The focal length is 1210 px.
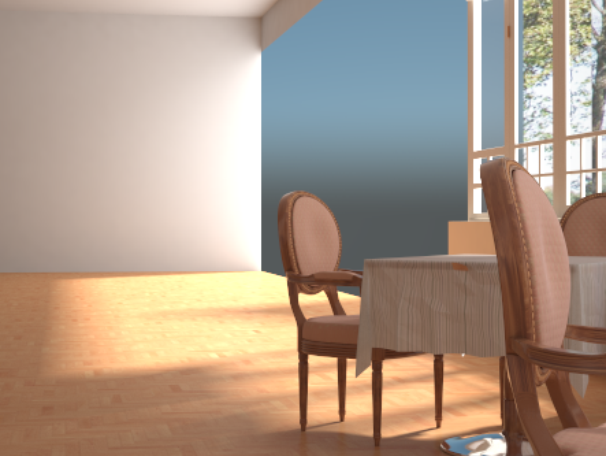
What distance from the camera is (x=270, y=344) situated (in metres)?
7.93

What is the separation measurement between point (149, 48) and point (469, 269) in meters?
15.3

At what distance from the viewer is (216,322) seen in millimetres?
9588

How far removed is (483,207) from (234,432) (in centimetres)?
447

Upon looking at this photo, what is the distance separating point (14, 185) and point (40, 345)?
36.2 feet

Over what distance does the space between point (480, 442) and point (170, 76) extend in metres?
15.1

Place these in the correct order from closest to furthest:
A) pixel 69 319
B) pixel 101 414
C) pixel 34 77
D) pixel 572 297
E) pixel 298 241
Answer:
1. pixel 572 297
2. pixel 298 241
3. pixel 101 414
4. pixel 69 319
5. pixel 34 77

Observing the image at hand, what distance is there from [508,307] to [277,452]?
2351 mm

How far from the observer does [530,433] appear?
6.75ft

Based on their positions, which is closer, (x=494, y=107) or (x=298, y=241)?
(x=298, y=241)

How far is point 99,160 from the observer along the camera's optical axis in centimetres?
1863

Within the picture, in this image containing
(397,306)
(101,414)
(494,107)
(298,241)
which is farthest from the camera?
(494,107)

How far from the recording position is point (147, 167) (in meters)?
18.8

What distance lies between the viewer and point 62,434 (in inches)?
180

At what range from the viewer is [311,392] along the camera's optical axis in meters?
5.75

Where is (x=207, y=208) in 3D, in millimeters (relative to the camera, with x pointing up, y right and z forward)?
(301, -1504, 18969)

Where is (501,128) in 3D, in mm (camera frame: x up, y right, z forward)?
(689, 1363, 8393)

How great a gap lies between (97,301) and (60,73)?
7.49 m

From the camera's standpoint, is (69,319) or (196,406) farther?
(69,319)

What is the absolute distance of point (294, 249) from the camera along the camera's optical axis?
4694 mm

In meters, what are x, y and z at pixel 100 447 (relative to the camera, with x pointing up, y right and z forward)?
(-0.78, -0.73, 4.34)

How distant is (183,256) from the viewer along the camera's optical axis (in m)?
18.9
